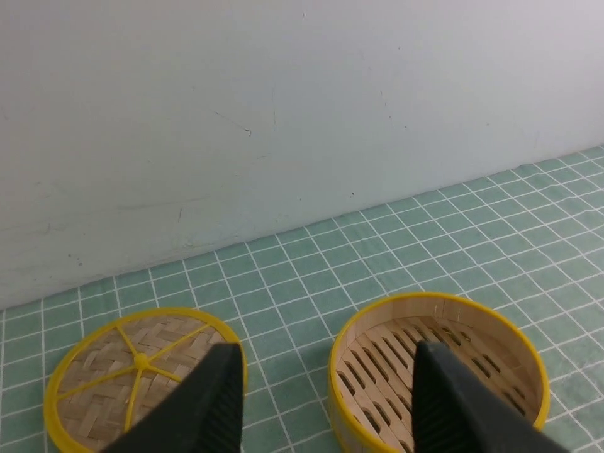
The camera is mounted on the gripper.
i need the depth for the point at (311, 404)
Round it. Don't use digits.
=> sixty-four centimetres
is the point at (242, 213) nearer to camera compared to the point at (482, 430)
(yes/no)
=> no
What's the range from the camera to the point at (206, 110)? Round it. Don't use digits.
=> seventy centimetres
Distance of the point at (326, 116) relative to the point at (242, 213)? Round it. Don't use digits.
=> eighteen centimetres
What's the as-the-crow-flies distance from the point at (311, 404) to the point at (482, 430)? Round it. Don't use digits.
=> fifty-nine centimetres
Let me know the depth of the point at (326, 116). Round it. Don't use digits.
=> seventy-eight centimetres
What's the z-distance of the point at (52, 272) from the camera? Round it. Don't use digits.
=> seventy-six centimetres
